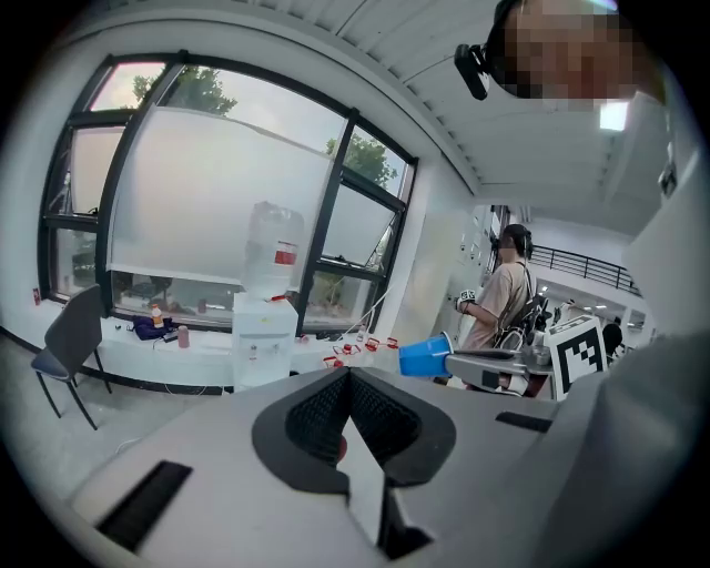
The photo places pixel (221,333) at a depth of 1.1 m.
Pixel (470,182) appears at a camera distance of 2.0 m.
From the lens, pixel (314,348) is about 1.3 m away.
Between pixel (204,357) and pixel (407,183), the object deeper in the scene is pixel (407,183).
The estimated depth of pixel (486,255) from the camera is 1.8 m.
Pixel (446,192) is at a depth of 1.8 m.
